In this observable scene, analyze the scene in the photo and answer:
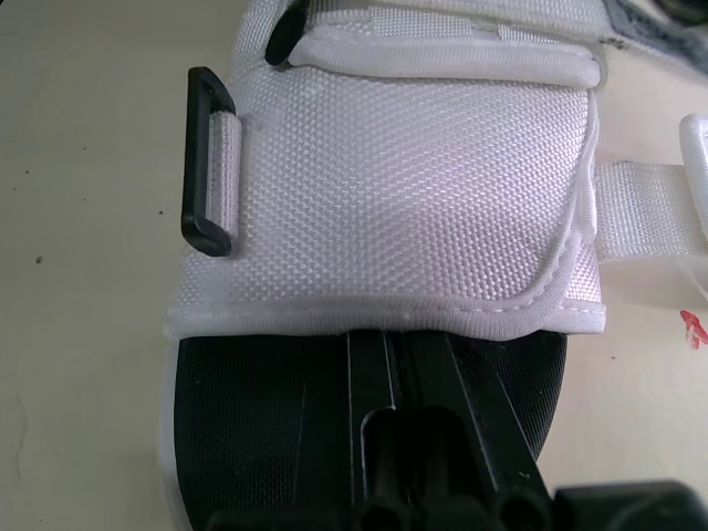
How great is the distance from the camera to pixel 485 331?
7.1cm

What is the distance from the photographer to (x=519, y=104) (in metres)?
0.086

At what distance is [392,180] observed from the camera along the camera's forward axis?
0.248 feet

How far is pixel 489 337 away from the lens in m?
0.072

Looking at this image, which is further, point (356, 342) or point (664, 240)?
point (664, 240)

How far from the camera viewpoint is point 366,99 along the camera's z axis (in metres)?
0.080

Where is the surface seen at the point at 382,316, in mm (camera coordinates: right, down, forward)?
(4, 8, 68)

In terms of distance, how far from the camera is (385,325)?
0.070 meters

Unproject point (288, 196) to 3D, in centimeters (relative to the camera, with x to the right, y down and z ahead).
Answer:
(-1.2, -1.3, 7.6)

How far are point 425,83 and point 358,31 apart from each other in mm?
16

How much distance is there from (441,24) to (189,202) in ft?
0.193

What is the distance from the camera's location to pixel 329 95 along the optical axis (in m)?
0.081

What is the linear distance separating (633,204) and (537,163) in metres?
0.037

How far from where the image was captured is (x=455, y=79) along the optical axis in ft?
0.279

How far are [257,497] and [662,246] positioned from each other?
101 millimetres

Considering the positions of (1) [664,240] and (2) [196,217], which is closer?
(2) [196,217]

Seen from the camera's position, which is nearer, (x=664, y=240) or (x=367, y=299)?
(x=367, y=299)

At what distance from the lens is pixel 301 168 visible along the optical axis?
77mm

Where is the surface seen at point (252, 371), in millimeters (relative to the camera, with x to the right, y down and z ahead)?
(-18, 18, 76)
